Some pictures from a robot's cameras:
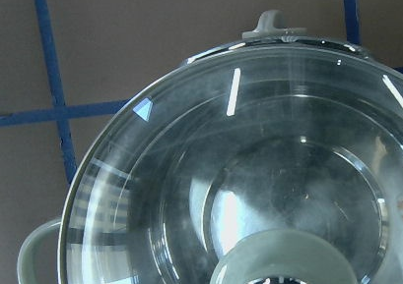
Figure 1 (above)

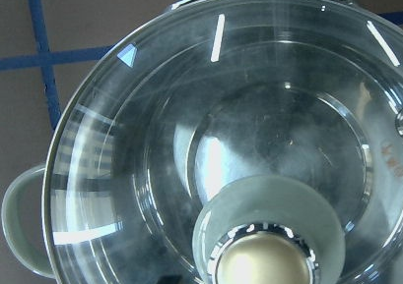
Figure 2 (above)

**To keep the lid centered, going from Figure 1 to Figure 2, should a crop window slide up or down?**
up

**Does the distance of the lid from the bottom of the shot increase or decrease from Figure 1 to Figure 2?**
increase

